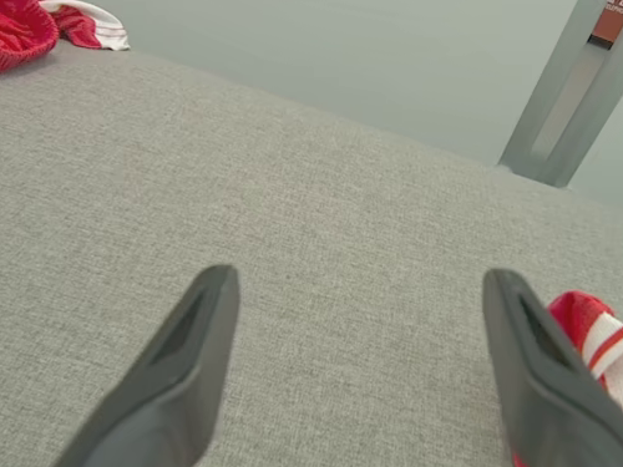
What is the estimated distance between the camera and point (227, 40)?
730mm

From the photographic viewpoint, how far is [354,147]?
1.368 ft

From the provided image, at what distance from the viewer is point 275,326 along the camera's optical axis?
0.259 meters

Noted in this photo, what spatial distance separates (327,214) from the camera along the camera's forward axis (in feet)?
1.093

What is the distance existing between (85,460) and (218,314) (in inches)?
1.25

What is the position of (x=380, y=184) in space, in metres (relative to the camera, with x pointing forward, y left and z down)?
(0.375, -0.043, -0.030)

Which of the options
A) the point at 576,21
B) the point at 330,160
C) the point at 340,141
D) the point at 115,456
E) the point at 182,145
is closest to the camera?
the point at 115,456

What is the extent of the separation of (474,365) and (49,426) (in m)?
0.173

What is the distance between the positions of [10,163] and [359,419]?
0.692 ft

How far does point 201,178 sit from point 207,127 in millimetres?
63

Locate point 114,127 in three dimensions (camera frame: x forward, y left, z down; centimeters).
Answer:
(35.4, 11.2, -6.1)

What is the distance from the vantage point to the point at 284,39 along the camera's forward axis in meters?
0.720

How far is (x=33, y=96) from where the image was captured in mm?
363

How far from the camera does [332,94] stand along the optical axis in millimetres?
747

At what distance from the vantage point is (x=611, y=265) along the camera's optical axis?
369 mm

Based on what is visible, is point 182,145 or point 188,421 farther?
point 182,145

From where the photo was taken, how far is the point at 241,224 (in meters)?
0.307

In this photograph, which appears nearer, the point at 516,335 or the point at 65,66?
the point at 516,335

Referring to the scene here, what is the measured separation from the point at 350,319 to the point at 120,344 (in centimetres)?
9.9

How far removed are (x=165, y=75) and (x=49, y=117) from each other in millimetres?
113

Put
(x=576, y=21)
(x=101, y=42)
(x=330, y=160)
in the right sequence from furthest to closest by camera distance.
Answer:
1. (x=576, y=21)
2. (x=101, y=42)
3. (x=330, y=160)

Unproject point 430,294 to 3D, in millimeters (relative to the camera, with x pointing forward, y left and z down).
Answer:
(300, -59, 30)

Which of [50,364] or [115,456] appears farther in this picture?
[50,364]
